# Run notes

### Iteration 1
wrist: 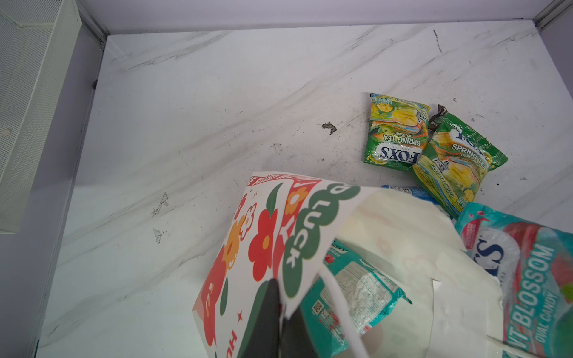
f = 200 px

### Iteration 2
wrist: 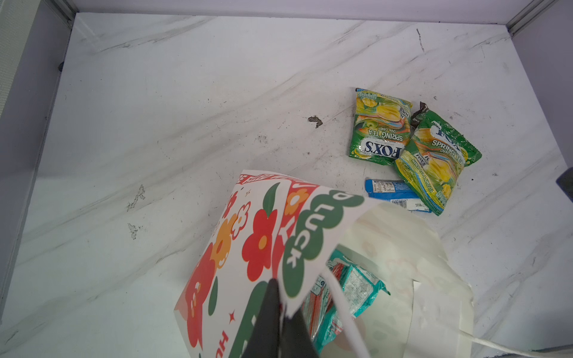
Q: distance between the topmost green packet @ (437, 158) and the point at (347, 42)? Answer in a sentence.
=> The direct distance between the topmost green packet @ (437, 158) and the point at (347, 42) works out to 333 mm.
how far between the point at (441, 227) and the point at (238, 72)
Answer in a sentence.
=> The straight-line distance between the point at (441, 227) and the point at (238, 72) is 520 mm.
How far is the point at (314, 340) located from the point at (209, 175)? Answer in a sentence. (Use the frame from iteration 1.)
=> The segment joining the point at (314, 340) and the point at (209, 175) has a length of 342 mm.
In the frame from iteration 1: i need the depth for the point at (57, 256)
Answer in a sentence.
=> Measured from the camera, the point at (57, 256) is 364 mm away.
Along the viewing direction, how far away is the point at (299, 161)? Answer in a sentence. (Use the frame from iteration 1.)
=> Looking through the camera, the point at (299, 161) is about 419 mm away.
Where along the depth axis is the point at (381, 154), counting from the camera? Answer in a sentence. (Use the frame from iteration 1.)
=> The range from the camera to the point at (381, 154) is 403 mm.
